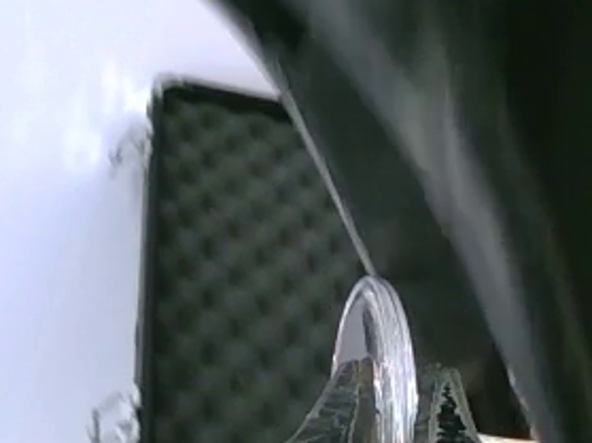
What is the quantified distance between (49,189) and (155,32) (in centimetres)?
12.8

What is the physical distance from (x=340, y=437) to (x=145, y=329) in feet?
1.143

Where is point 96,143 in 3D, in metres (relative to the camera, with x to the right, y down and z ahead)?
(-0.123, -0.049, 0.555)

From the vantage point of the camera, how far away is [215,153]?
54.7cm

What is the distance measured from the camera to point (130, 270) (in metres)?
0.561

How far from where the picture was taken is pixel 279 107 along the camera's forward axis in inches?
22.93

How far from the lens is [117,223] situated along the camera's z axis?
559mm

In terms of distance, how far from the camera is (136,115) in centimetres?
57.1

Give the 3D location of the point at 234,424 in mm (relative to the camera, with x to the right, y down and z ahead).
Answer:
(-31, 105, 437)

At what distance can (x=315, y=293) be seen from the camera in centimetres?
50.9

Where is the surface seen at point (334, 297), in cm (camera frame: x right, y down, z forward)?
(2.4, 4.7, 51.3)

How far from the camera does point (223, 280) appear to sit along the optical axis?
490 millimetres

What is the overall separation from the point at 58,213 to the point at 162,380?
6.07 inches

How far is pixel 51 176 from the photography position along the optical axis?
53.9cm

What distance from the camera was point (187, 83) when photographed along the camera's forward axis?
1.842 ft
